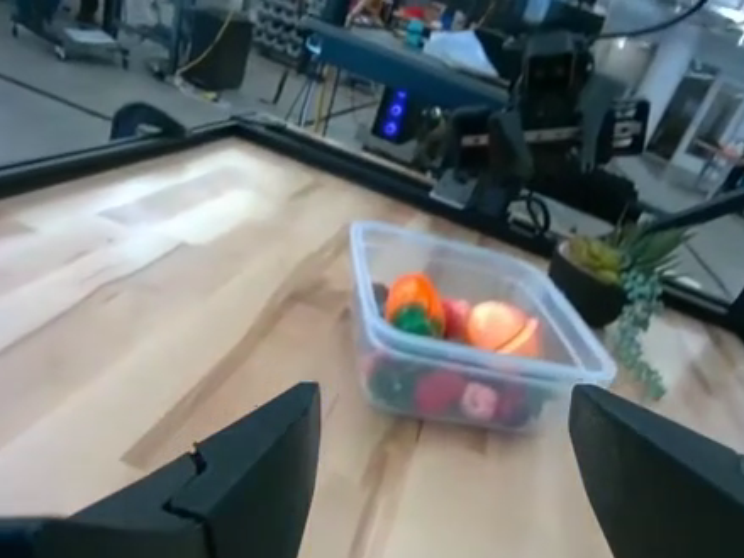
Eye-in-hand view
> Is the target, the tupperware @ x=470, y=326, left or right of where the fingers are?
Right.
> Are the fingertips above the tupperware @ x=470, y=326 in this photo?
No.
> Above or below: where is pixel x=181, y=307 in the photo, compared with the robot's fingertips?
Above.
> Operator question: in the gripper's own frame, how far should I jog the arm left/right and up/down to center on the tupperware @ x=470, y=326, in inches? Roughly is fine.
2 inches to the right, then 3 inches down.
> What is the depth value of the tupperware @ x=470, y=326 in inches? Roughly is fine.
15 inches.
